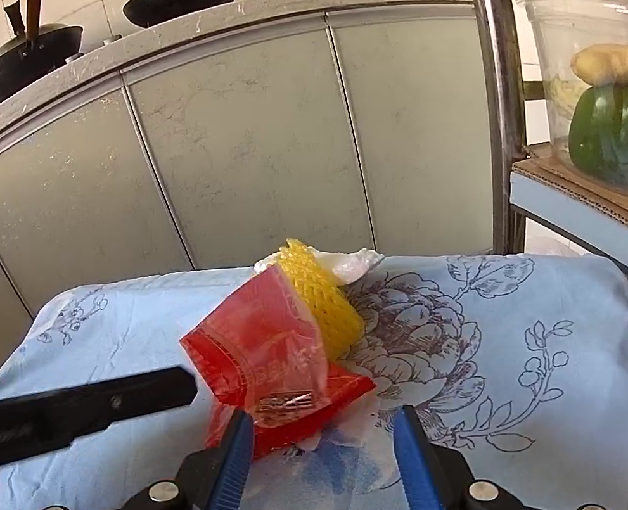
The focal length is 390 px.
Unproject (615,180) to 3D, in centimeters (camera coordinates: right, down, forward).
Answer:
(24.0, -7.1, 24.3)

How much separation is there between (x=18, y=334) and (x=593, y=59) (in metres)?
1.062

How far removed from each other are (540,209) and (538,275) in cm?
14.6

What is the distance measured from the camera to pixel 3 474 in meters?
0.178

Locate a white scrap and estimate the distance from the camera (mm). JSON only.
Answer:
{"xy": [353, 266], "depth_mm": 233}

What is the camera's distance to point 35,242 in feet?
2.141

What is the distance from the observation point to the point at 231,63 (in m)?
0.657

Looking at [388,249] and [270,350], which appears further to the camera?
[388,249]

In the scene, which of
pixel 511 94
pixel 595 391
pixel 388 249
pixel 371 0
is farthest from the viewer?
pixel 388 249

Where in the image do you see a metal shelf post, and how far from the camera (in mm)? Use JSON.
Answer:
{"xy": [490, 71], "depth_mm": 322}

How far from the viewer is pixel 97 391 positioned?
0.122m

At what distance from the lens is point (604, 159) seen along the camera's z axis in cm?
24.7

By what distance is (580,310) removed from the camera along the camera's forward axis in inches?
7.23

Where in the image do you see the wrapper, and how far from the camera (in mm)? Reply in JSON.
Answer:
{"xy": [265, 362], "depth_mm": 166}

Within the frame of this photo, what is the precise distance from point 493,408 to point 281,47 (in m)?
0.707

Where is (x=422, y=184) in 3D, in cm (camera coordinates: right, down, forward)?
(25.0, -16.8, 87.8)

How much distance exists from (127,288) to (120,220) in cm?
44.3

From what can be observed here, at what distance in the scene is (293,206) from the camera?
0.807m

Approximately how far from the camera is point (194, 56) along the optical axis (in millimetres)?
630

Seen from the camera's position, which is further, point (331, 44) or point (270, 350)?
point (331, 44)
